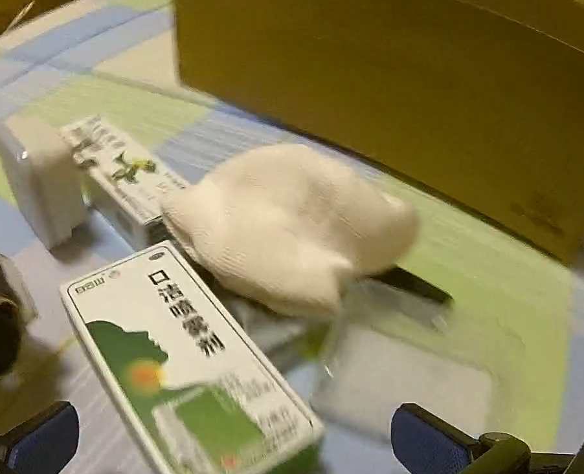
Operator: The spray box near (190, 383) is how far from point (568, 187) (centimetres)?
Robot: 23.7
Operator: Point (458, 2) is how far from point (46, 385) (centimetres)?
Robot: 28.4
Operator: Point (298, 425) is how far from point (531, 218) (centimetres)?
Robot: 21.0
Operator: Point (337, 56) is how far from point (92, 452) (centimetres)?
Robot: 26.6
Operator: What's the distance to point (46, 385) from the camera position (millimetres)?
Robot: 187
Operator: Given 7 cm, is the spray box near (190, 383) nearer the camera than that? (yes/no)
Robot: No.
